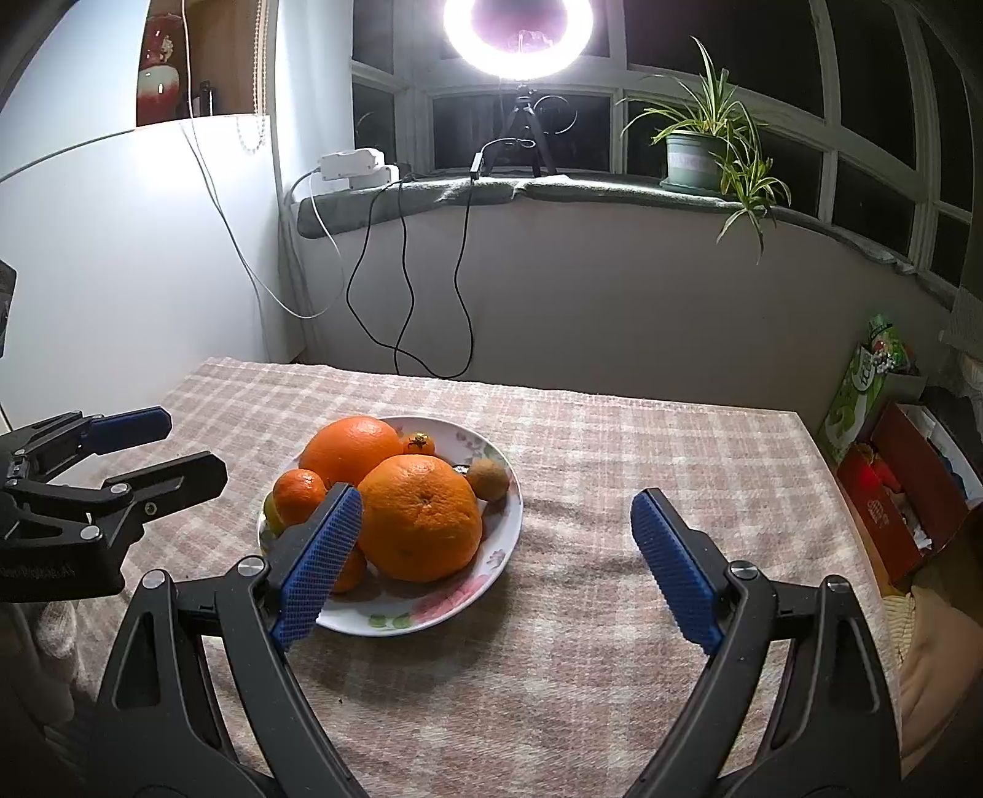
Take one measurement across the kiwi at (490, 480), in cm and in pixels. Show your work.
True size: about 2.8 cm
Edges: (478, 459), (501, 499)
Size in the image = sqrt((501 - 478)^2 + (499 - 459)^2) = 46 px
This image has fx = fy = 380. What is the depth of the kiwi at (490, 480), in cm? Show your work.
Distance = focal length * true size / size in the image = 380 * 2.8 / 46 = 23.1 cm
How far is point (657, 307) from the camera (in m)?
0.576
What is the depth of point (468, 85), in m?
0.989
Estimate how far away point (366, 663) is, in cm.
15.8
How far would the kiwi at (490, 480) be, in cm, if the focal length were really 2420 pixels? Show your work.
Distance = focal length * true size / size in the image = 2420 * 2.8 / 46 = 147.3 cm
